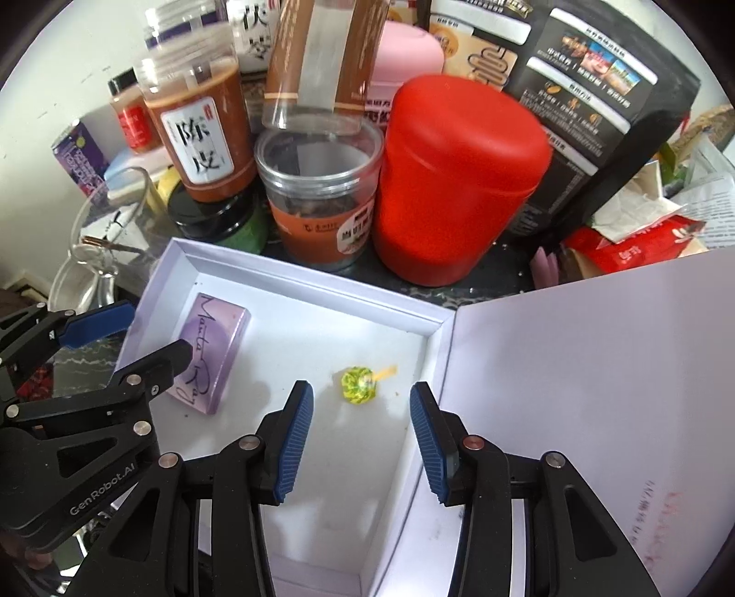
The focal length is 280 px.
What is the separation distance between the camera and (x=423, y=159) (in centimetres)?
12.9

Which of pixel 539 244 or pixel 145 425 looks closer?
pixel 145 425

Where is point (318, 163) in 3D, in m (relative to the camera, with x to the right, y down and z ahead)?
(-0.025, -0.086, 0.145)

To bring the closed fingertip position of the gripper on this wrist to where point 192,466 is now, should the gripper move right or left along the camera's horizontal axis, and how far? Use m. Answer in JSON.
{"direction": "left", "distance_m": 0.053}

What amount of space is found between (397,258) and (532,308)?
0.117 metres

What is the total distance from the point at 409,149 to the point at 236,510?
16.6 cm

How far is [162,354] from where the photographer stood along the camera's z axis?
4.29 inches

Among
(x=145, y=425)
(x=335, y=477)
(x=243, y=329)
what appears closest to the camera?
(x=145, y=425)

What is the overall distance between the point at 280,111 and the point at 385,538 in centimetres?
26.1

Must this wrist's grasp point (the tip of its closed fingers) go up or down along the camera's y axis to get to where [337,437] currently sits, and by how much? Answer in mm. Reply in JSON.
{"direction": "down", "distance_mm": 55}

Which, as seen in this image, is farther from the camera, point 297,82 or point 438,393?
point 438,393

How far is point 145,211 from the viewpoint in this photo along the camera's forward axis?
14.1 centimetres

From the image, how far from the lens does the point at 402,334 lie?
22.3 cm

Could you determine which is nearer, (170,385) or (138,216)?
(170,385)

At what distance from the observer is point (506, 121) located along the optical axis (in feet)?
0.369

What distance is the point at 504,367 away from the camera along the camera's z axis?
12.8cm

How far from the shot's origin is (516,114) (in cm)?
11.7

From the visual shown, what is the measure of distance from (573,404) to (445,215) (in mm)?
123

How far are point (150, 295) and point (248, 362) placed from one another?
0.317 ft

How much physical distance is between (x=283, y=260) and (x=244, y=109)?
137mm

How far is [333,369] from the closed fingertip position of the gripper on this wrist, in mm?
86

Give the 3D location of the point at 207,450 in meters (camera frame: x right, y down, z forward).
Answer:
(-0.123, 0.109, 0.183)

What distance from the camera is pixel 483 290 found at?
0.246m

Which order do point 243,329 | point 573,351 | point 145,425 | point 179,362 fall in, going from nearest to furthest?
point 145,425, point 573,351, point 179,362, point 243,329

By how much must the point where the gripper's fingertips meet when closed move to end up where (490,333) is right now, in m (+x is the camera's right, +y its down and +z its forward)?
(0.069, -0.026, 0.015)

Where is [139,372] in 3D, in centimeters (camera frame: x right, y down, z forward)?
(-9.7, 2.6, 9.4)

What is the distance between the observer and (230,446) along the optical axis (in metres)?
0.072
